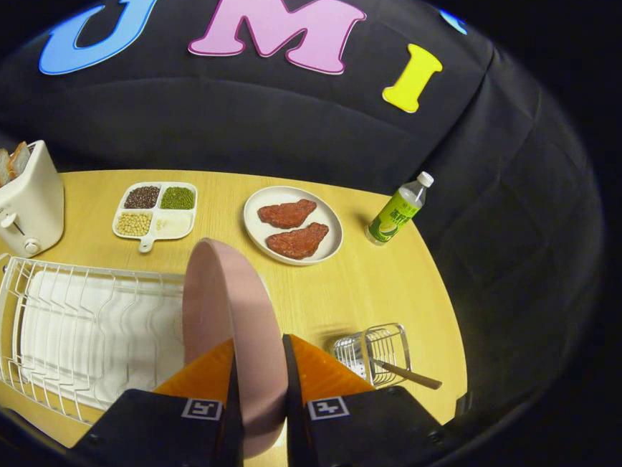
> How much distance separates the camera from the surface at (125, 310)? Round it.
About 23 cm.
> Please report the distance between the lens and the surface at (209, 205). Round it.
About 44 cm.
> is the surface at (292, 126) behind the surface at (155, 106) depth-wise
True or false?
True.
